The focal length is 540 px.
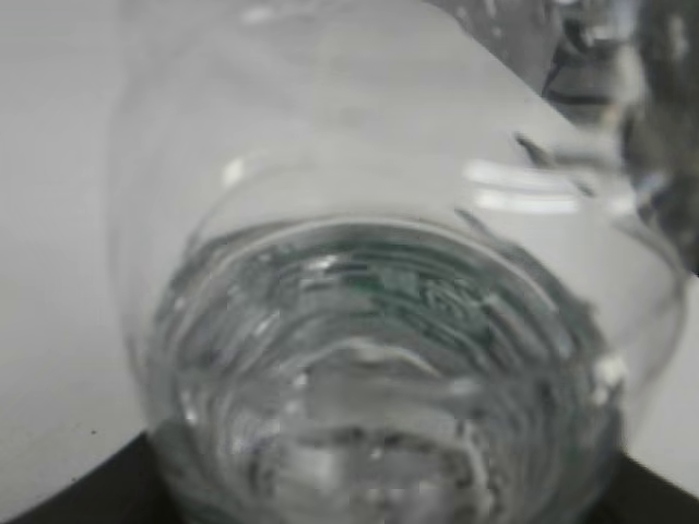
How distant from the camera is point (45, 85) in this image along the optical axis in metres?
0.27

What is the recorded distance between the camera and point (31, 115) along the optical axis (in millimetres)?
260

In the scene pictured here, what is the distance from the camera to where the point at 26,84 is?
0.882ft

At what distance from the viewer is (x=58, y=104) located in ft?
0.87

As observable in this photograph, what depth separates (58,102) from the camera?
265 millimetres

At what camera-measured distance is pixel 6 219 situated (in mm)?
226

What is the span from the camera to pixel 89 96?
0.27 meters

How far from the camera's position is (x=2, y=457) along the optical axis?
157 mm
